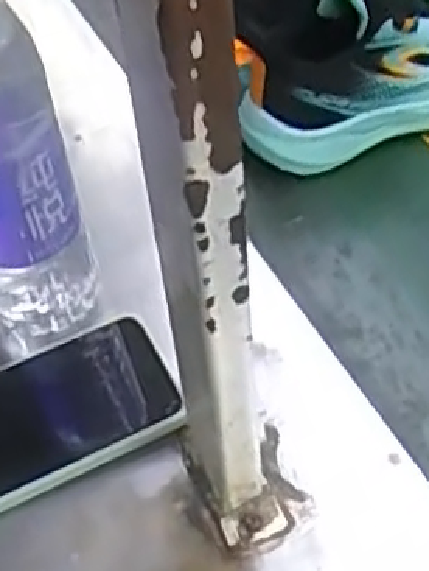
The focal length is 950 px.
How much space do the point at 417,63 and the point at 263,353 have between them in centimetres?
22.5

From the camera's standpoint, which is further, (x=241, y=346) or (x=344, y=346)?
(x=344, y=346)

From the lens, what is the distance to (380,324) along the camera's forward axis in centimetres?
54.1

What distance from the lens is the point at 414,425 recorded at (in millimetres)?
496

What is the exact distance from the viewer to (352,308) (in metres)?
0.55

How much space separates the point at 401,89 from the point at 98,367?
0.852ft

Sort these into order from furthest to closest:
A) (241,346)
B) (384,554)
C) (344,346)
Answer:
(344,346) → (384,554) → (241,346)

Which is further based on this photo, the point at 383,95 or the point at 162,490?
the point at 383,95

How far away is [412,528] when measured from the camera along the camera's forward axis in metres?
0.44

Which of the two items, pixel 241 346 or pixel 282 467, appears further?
pixel 282 467

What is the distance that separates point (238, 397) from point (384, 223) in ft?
0.83

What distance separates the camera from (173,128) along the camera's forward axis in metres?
0.27

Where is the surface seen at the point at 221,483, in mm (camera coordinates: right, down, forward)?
(3, 91, 434)

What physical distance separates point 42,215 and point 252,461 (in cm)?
15.4

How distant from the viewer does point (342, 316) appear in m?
0.54

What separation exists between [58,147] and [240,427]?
0.16 metres

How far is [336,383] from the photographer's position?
1.598 ft

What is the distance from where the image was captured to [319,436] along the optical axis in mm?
473

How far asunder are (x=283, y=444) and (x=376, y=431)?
0.05 metres

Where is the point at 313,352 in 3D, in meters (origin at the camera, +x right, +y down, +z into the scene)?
(0.053, 0.036, 0.499)

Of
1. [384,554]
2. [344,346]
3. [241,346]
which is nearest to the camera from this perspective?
[241,346]

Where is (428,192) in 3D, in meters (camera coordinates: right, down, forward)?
(0.138, -0.060, 0.608)

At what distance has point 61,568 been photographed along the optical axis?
1.412 feet
